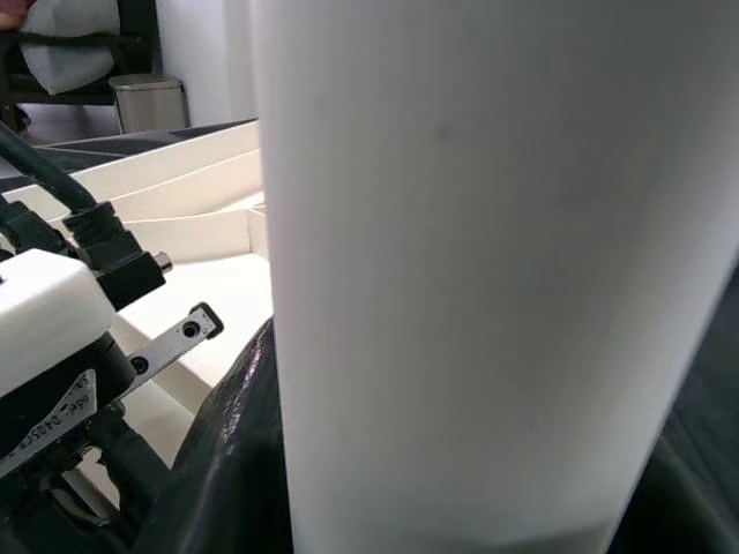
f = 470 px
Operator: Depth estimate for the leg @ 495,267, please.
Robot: I'd estimate 44 mm.
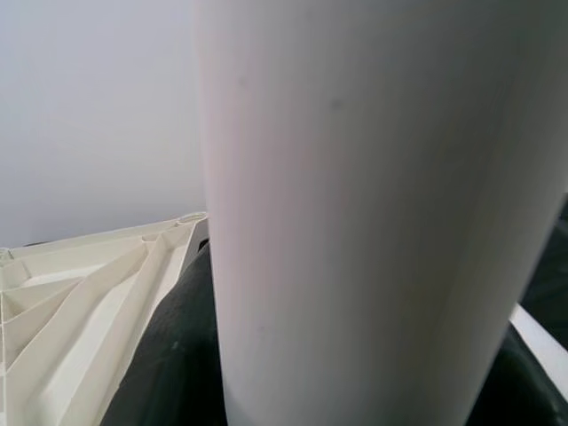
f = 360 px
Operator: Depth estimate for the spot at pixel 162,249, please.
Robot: I'd estimate 464 mm.
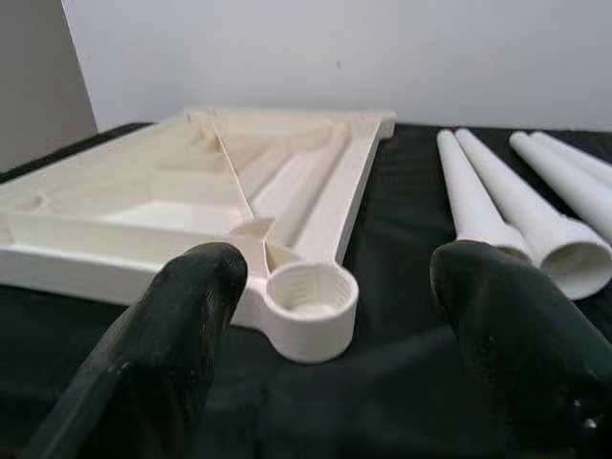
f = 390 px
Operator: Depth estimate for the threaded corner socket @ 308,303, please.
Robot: I'd estimate 233 mm.
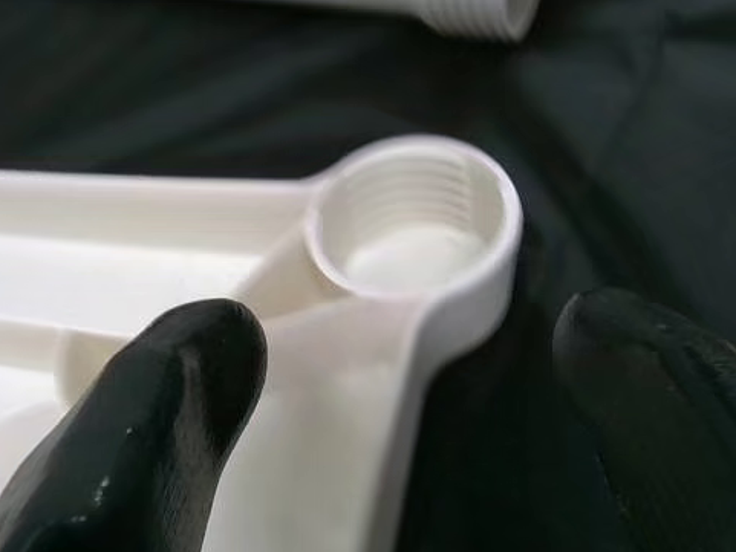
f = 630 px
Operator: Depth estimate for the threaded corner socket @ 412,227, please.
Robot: I'd estimate 175 mm.
